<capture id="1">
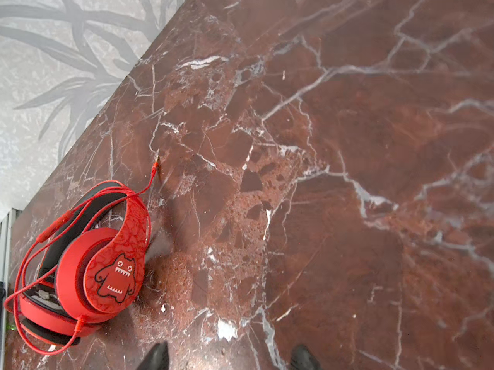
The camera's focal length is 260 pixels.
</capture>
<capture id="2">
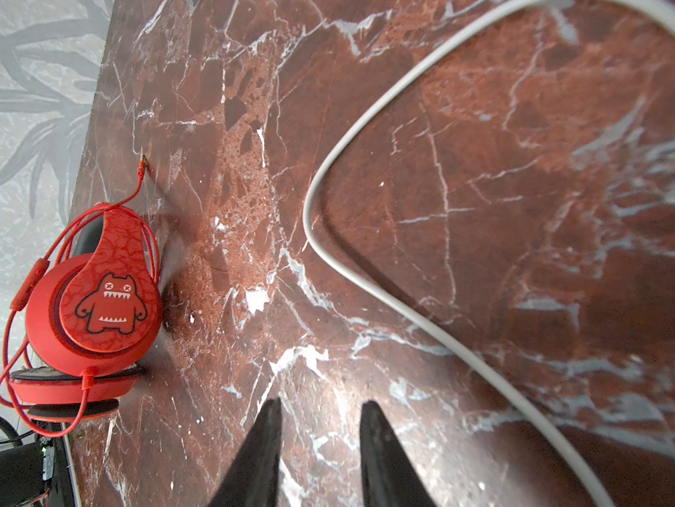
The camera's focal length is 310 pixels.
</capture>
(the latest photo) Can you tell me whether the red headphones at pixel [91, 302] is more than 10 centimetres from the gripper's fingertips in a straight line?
yep
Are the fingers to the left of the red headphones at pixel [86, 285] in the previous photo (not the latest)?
nope
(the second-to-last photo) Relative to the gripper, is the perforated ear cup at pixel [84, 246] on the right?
nope
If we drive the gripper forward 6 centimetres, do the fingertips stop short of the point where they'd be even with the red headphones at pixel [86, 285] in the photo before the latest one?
yep
